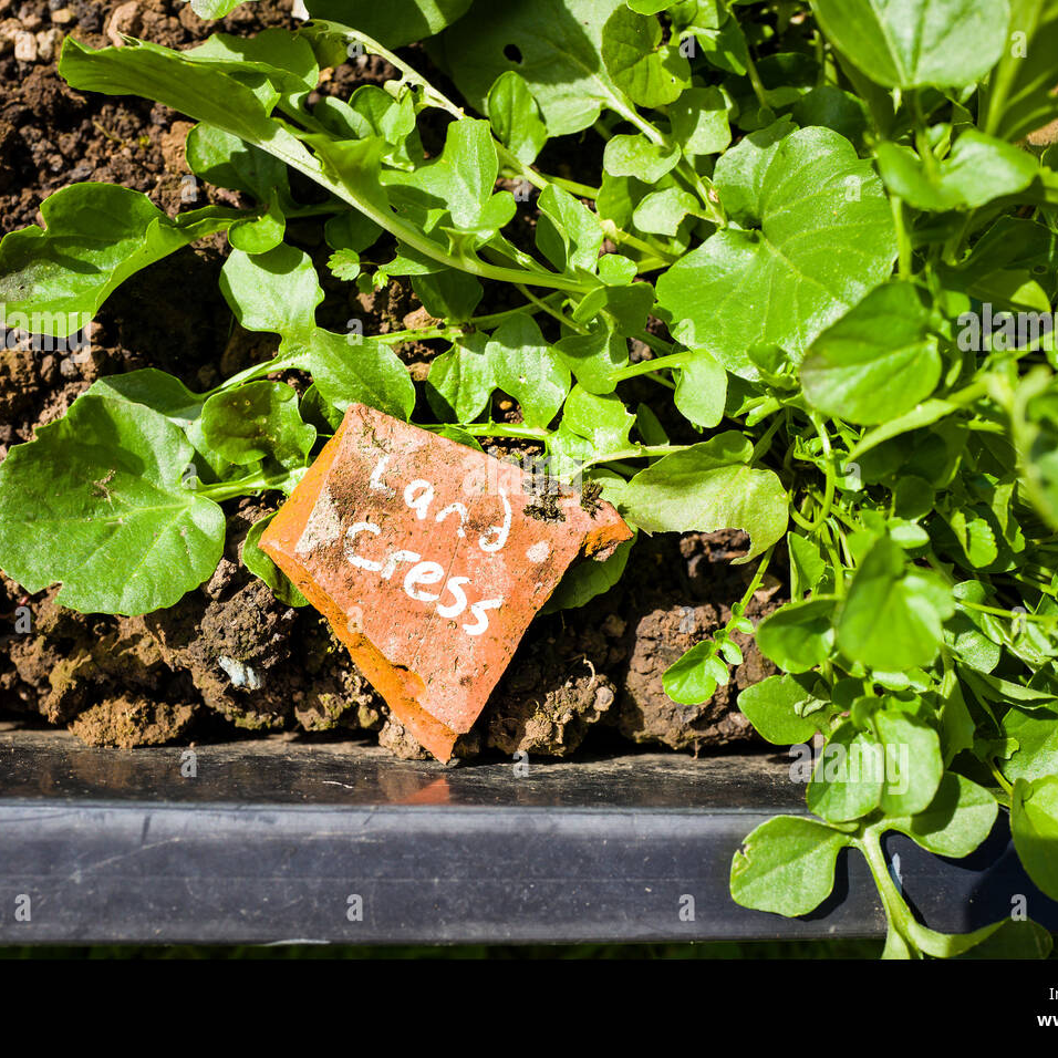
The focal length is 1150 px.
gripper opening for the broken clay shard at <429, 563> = 53 millimetres
